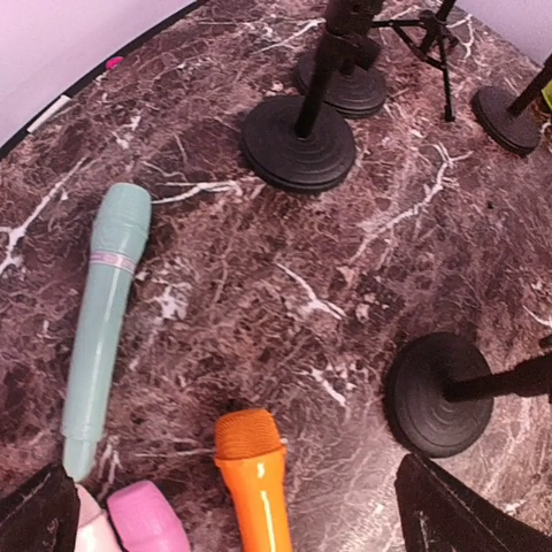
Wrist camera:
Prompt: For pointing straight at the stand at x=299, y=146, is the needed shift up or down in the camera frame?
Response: up

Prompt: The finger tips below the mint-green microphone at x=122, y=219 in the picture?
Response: yes

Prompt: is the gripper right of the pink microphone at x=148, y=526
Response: yes

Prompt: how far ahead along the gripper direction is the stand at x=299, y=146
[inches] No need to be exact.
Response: ~12 inches

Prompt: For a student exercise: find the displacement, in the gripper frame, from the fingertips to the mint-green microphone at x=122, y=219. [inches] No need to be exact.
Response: left 3 inches, up 0 inches and forward 9 inches

